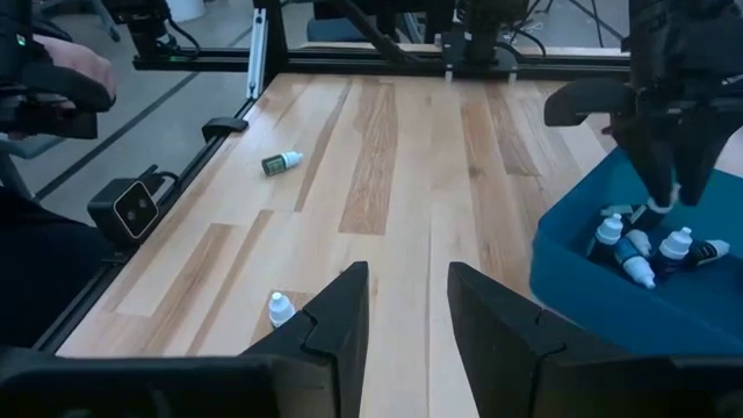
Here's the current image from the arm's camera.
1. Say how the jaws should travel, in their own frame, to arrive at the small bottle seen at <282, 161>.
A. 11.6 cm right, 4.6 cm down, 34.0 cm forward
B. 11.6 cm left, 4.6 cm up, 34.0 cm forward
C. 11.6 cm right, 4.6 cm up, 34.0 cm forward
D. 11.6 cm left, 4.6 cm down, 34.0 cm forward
D
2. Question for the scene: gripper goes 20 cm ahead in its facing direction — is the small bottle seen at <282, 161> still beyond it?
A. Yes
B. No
A
